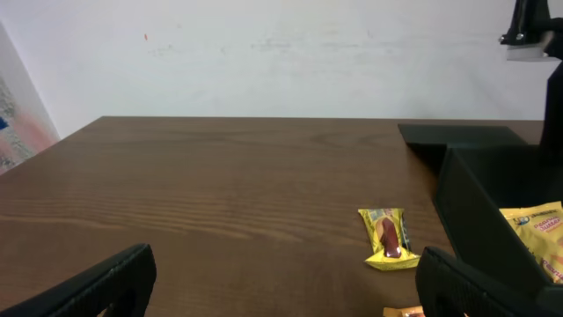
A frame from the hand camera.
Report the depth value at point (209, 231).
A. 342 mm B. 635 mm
A
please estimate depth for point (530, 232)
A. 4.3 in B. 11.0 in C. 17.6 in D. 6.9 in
B
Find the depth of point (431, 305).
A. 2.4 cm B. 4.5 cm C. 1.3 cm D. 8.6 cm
D
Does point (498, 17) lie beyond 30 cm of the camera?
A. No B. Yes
B
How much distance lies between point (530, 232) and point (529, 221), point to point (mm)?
13 mm
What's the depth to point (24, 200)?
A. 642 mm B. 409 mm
B
